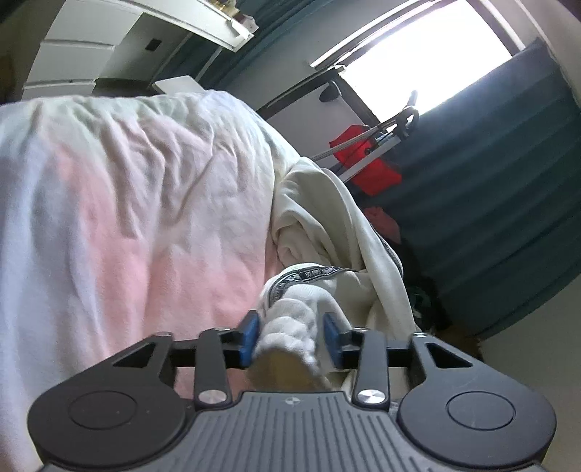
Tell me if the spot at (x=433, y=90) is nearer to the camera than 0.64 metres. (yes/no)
no
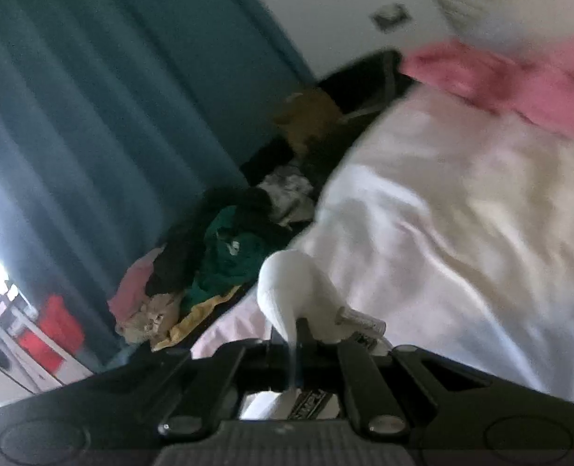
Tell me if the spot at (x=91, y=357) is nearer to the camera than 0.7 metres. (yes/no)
no
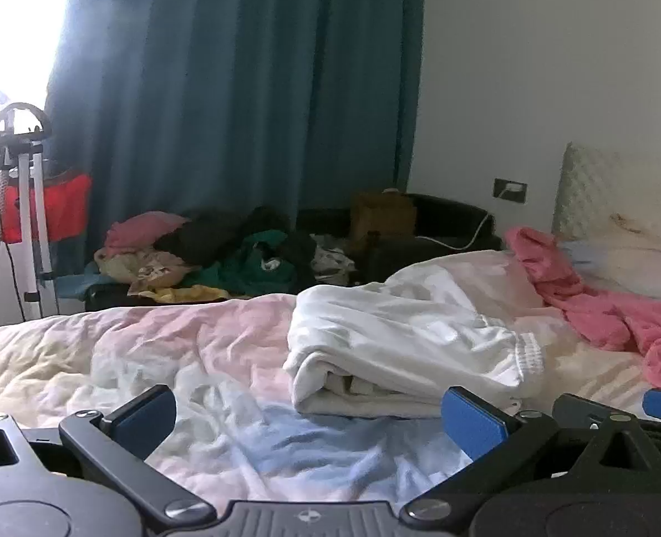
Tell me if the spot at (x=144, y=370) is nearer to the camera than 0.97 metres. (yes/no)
yes
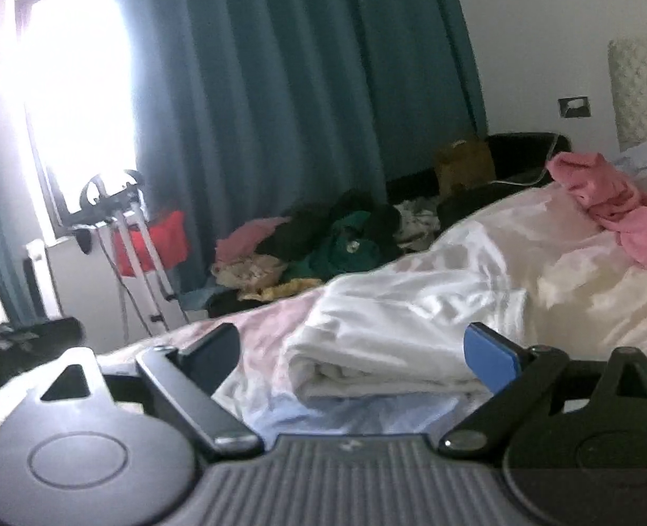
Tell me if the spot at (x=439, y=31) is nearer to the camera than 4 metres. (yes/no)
yes
